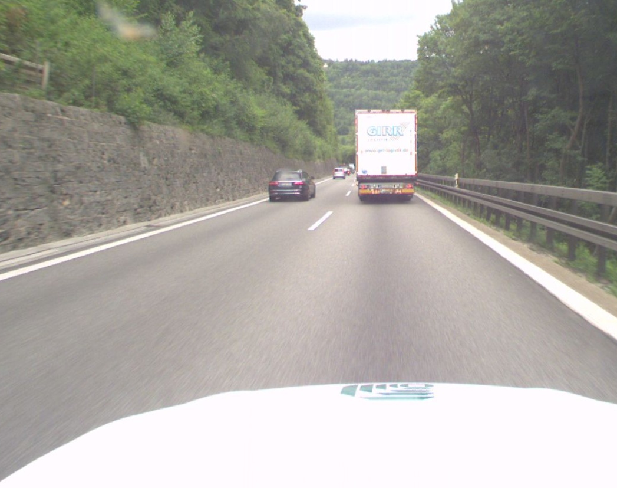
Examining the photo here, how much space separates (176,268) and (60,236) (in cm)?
462

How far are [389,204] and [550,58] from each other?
368 inches

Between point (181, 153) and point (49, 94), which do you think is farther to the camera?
point (181, 153)

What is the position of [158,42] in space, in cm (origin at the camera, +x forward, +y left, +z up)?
(2491, 640, 863)

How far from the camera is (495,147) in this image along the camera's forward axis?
122ft

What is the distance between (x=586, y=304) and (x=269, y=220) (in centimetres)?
1181

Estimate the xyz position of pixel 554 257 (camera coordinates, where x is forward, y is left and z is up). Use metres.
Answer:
(9.20, -4.13, -0.24)

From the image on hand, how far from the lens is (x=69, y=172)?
1359 centimetres

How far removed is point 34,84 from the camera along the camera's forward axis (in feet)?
47.6

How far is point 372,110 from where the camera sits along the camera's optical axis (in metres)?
22.6

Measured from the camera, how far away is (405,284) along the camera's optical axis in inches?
292

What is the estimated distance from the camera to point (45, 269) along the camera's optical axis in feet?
31.6

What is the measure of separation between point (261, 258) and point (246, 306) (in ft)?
11.3

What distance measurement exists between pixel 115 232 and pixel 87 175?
151 cm

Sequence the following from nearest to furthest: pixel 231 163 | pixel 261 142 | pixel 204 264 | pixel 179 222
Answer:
pixel 204 264 → pixel 179 222 → pixel 231 163 → pixel 261 142

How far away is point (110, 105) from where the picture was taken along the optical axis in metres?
18.1

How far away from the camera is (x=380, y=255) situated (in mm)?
9732

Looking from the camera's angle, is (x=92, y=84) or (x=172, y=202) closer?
(x=92, y=84)

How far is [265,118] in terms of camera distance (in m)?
38.5

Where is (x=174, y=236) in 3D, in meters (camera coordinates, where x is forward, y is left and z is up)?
(13.55, 2.95, 0.22)

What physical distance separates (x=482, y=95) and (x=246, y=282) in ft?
123

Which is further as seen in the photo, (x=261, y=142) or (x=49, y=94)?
(x=261, y=142)

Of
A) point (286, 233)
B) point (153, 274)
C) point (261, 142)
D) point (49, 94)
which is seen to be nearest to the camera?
point (153, 274)
